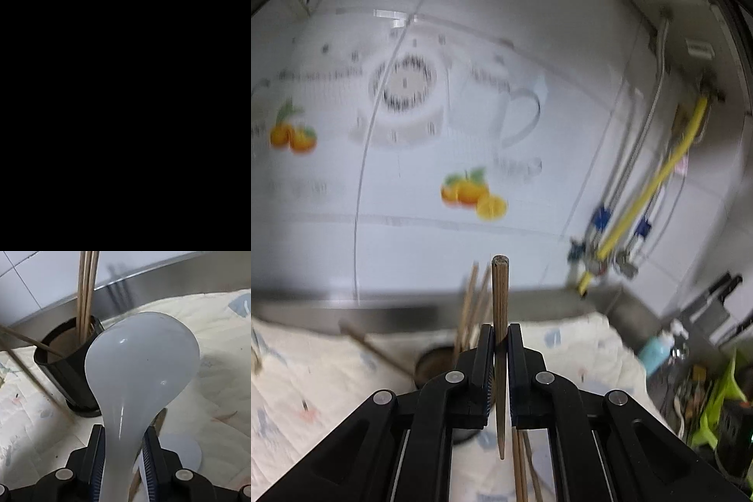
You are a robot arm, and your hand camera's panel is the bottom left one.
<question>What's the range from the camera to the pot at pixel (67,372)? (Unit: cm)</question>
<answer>26.4 centimeters.</answer>
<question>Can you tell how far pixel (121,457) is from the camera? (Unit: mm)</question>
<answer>118 millimeters.</answer>
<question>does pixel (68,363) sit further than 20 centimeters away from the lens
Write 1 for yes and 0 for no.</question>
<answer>1</answer>
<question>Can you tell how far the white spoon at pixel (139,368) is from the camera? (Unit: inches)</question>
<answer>5.4 inches.</answer>
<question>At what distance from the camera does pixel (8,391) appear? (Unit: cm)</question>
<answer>47.6 centimeters.</answer>
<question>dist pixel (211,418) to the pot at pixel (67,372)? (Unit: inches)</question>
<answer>7.1 inches.</answer>
